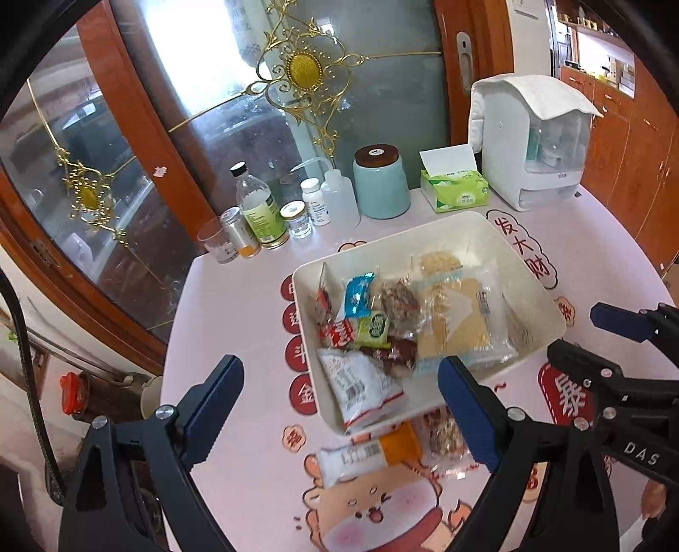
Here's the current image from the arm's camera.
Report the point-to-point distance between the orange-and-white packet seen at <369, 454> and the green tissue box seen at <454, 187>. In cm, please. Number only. 49
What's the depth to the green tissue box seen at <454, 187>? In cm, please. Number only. 46
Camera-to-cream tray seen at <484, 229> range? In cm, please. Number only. 36
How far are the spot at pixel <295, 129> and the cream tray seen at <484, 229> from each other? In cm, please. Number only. 41
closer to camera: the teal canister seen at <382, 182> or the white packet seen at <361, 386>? white packet
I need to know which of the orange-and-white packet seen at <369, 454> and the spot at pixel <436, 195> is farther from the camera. spot at pixel <436, 195>
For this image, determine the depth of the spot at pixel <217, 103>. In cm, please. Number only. 38
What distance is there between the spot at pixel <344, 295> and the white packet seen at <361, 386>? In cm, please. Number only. 17
